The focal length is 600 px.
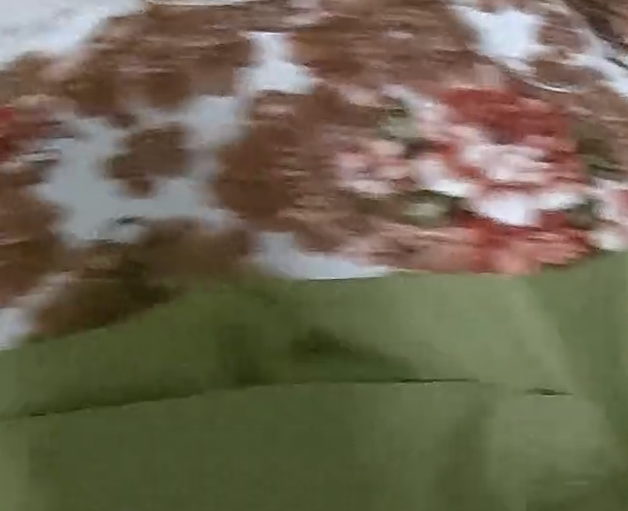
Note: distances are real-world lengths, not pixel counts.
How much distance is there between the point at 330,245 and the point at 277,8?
0.956 feet

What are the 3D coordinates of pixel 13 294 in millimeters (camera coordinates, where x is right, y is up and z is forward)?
(-242, -22, 438)

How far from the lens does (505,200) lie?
0.528 m

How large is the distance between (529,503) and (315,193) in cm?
30.6

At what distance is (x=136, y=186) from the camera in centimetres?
50.8

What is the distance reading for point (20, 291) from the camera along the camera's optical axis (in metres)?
0.441

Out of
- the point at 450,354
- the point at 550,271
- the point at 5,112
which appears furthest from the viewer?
the point at 5,112

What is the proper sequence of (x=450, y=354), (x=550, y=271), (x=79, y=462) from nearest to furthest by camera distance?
1. (x=79, y=462)
2. (x=450, y=354)
3. (x=550, y=271)

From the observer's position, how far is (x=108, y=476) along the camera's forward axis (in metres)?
0.325

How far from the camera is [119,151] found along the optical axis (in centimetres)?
52.6

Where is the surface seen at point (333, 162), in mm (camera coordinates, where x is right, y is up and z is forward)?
(17, 84, 535)

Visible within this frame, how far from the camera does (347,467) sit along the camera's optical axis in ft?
1.111

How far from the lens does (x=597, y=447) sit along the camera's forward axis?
34.9 centimetres

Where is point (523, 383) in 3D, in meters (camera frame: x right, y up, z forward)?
(0.145, -0.085, 0.387)

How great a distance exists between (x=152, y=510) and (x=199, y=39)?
45.7cm

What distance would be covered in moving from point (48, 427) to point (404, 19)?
0.525 metres

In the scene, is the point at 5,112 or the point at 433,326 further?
the point at 5,112

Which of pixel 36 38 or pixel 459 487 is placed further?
pixel 36 38

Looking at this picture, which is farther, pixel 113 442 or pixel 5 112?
pixel 5 112

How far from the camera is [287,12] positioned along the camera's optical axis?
1.963 ft

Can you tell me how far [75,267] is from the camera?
0.461 metres

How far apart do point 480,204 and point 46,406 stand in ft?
1.286

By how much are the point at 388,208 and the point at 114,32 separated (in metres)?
0.350
